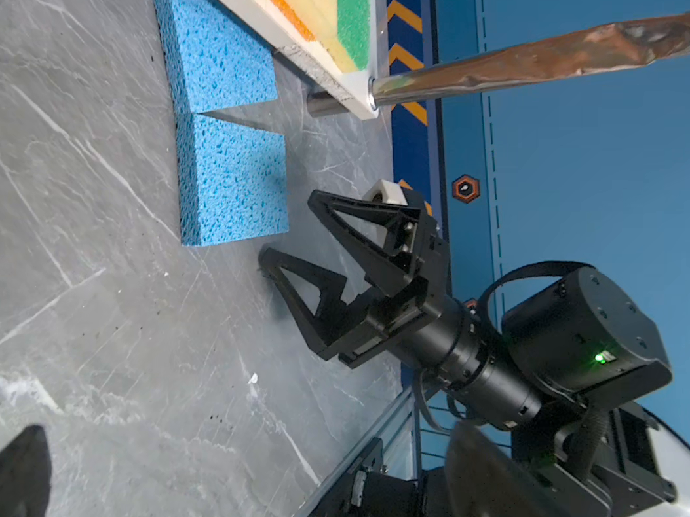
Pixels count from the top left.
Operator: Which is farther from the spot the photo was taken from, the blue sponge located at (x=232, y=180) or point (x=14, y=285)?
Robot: The blue sponge located at (x=232, y=180)
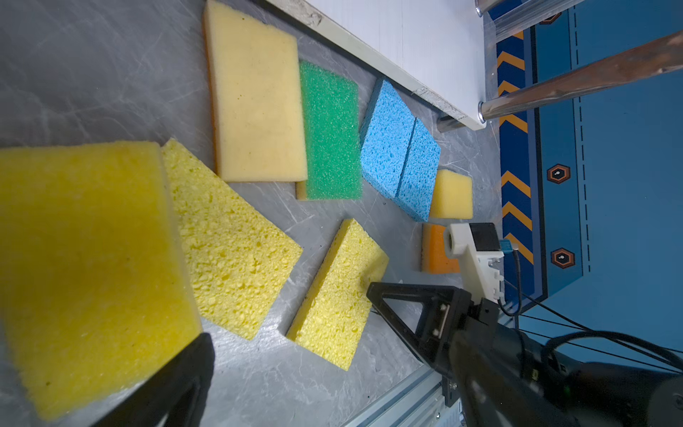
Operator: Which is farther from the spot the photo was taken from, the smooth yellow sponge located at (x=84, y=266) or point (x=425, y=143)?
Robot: Point (x=425, y=143)
